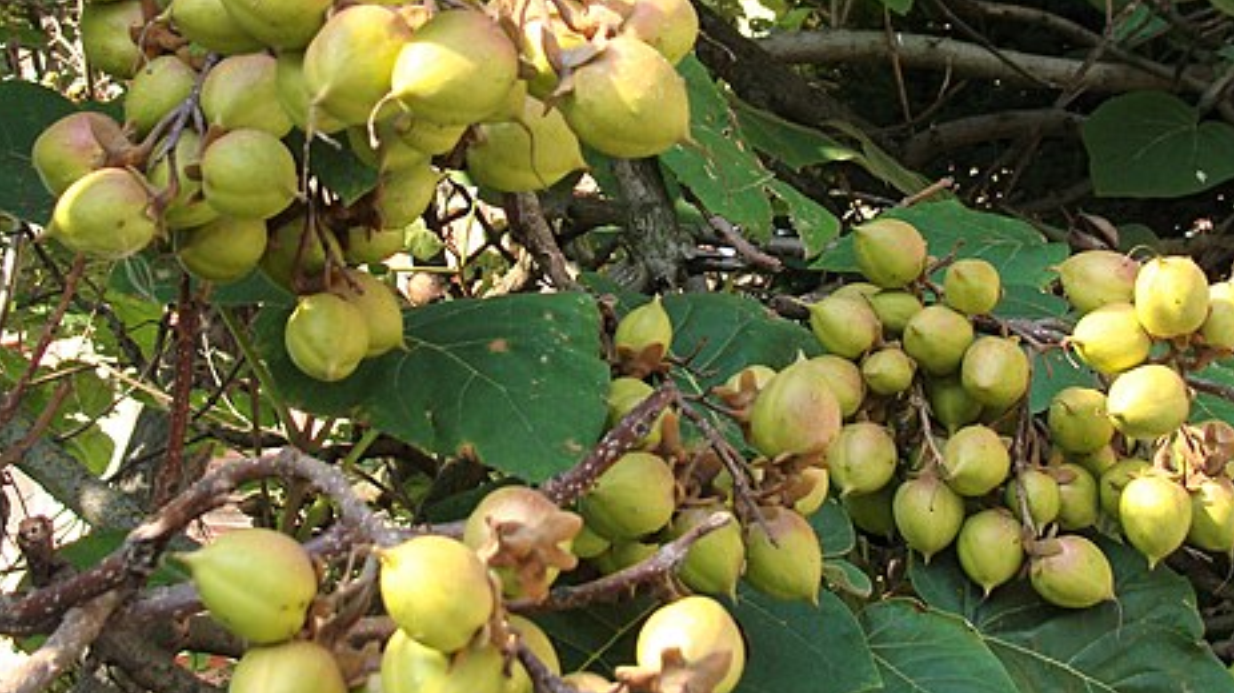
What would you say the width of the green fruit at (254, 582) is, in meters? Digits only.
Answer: 0.027
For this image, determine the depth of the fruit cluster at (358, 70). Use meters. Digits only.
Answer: 0.716
